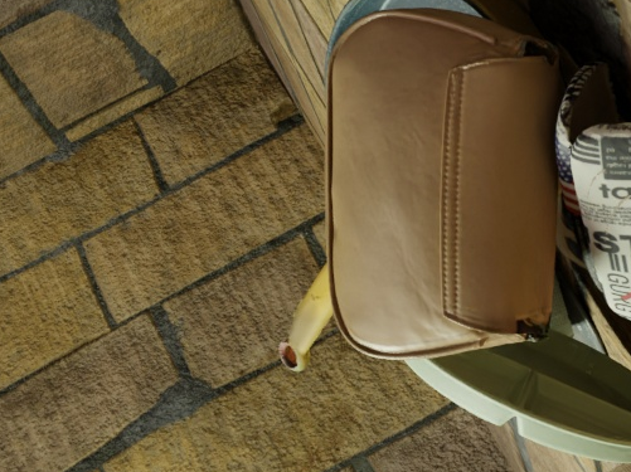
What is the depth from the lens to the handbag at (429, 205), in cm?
67.6
